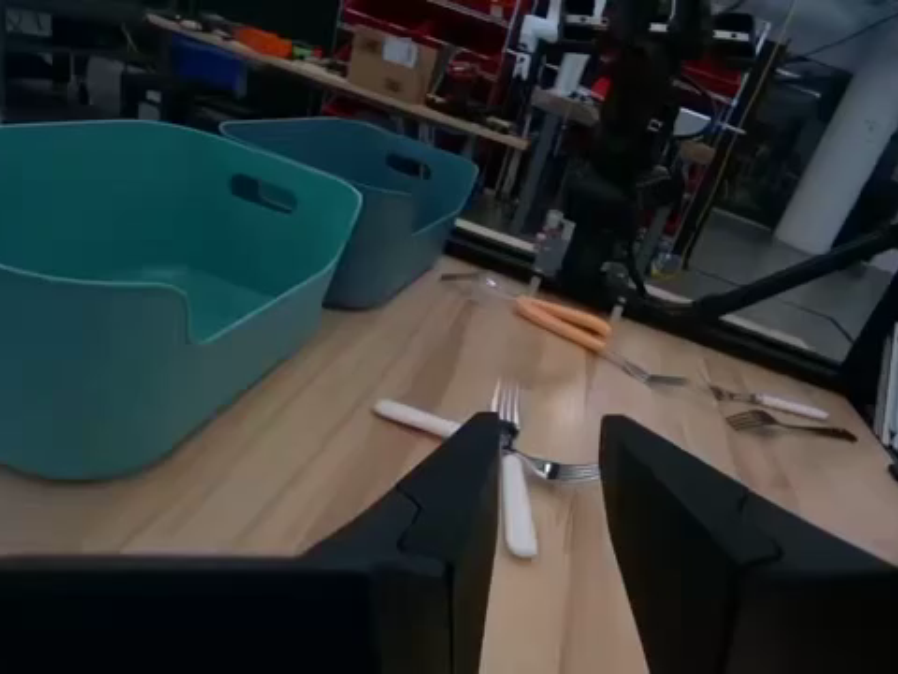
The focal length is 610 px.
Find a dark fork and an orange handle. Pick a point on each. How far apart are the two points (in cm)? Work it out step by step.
Dark fork: at (753, 420), depth ≈ 60.1 cm
Orange handle: at (541, 311), depth ≈ 66.7 cm
Difference in the image plane ≈ 23.5 cm
Depth difference = 66.7 − 60.1 = 6.6 cm
Straight-line distance = √(difference in the image plane² + depth difference²) = √(23.5² + 6.6²) = 24.4 cm
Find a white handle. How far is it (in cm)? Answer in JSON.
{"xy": [515, 498], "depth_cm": 37.5}
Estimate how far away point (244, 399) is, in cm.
38.9
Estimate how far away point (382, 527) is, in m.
0.065
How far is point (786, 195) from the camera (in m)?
5.106
